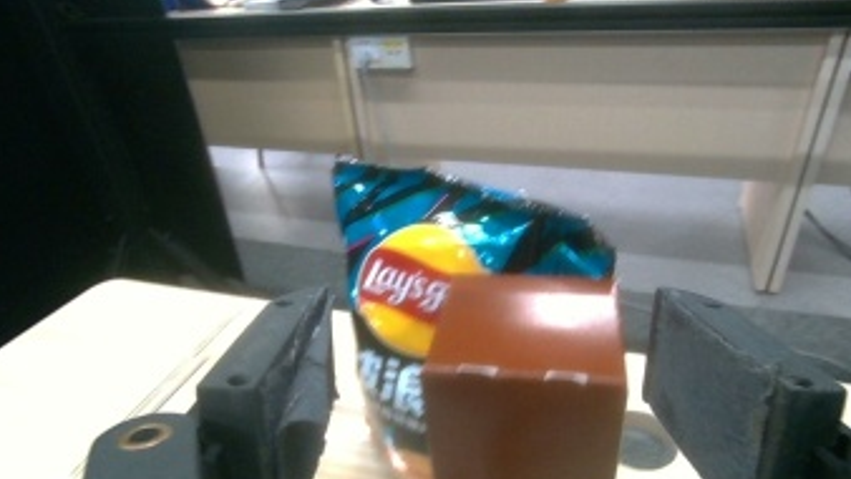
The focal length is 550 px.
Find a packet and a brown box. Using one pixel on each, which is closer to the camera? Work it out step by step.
Packet: at (431, 228), depth ≈ 22.9 cm
Brown box: at (524, 371), depth ≈ 13.6 cm
Comparison: 13.6 < 22.9
Closer to the camera: brown box
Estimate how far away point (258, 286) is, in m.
1.701
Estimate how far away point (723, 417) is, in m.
0.081
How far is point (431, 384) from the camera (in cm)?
14.3
